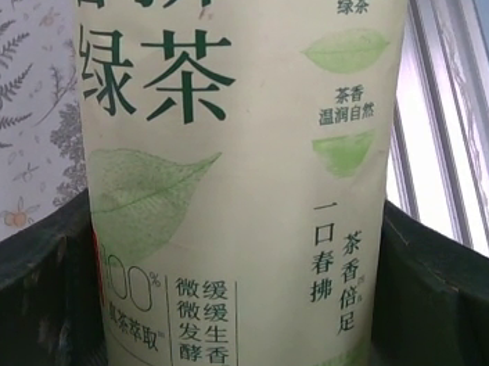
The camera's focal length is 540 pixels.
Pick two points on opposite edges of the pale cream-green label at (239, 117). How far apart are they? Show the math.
True size ≈ 5.1 cm
Edges: (82, 117), (392, 117)
Size in pixels = 392 − 82 = 310 px
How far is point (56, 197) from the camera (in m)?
0.395
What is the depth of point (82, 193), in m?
0.119
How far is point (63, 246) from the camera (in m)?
0.093
